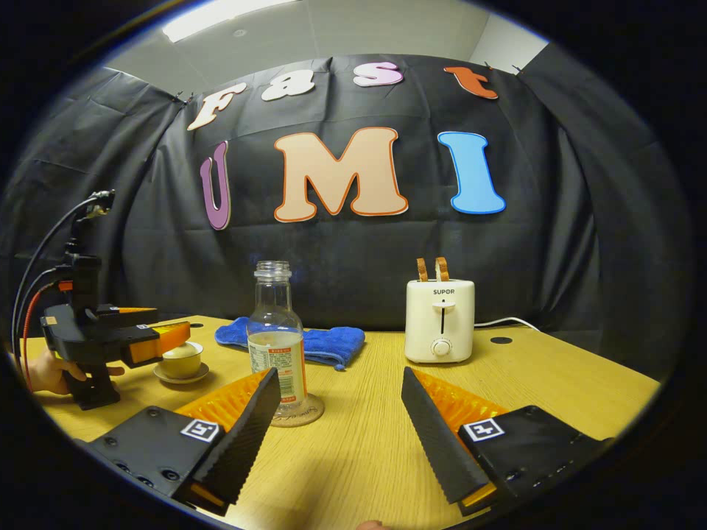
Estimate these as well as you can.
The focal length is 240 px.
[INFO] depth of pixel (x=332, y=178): 27 in
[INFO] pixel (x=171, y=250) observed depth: 31 in
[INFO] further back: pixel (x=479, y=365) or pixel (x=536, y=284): pixel (x=536, y=284)
